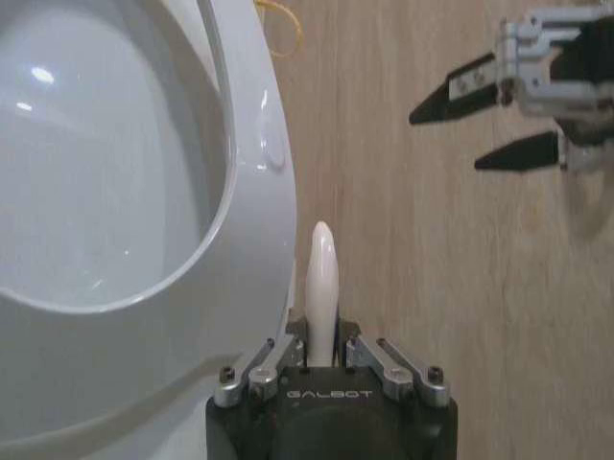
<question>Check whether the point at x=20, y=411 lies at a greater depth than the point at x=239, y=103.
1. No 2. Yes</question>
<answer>1. No</answer>
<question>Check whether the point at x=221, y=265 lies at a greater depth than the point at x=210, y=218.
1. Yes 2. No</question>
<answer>2. No</answer>
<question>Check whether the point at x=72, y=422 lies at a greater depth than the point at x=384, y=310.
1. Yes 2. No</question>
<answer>2. No</answer>
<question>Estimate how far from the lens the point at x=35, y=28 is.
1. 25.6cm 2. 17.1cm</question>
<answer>1. 25.6cm</answer>
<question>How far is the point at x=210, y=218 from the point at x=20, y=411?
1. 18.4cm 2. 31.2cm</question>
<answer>1. 18.4cm</answer>
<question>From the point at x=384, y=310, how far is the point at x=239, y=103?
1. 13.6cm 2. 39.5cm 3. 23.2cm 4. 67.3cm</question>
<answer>2. 39.5cm</answer>
